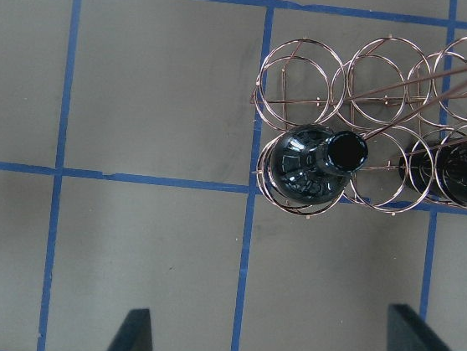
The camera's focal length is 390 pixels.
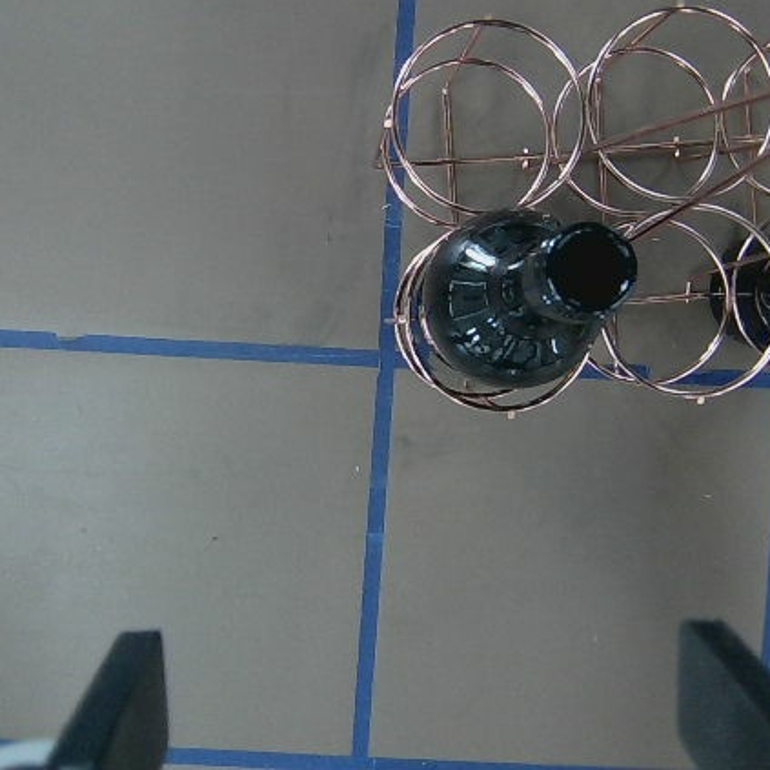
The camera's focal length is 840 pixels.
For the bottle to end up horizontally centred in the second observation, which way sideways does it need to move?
Left.

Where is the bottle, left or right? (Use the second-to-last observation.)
Right.

